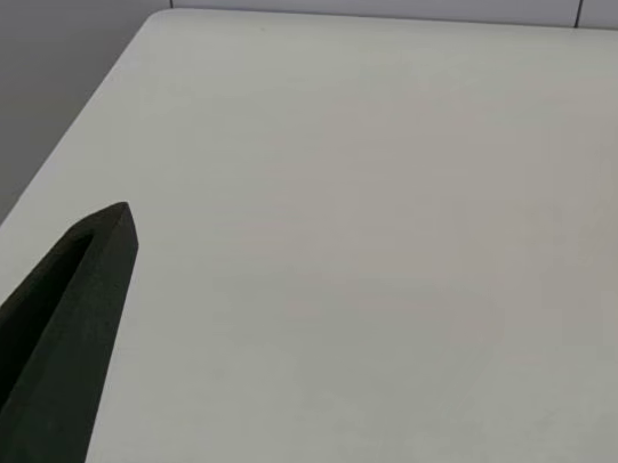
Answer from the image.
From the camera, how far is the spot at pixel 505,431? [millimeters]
Its depth is about 329 millimeters.

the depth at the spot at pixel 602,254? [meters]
The camera is 0.415 meters from the spot at pixel 602,254.

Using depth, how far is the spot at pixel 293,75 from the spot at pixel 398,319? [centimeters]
The distance is about 26.8 centimeters.

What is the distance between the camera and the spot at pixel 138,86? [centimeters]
56.1 centimeters, roughly.

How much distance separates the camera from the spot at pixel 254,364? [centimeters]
Roughly 36.0 centimeters.

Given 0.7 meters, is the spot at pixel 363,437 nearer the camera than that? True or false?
True

